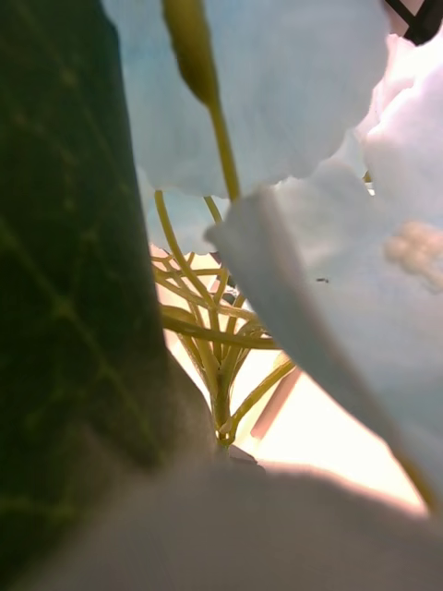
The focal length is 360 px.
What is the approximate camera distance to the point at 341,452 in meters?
0.436

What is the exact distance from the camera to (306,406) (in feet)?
1.717

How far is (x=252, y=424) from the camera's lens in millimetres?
608

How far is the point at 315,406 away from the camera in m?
0.509

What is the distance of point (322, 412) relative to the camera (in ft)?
1.615

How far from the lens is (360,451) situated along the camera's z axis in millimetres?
413

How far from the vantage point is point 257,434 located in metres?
0.597
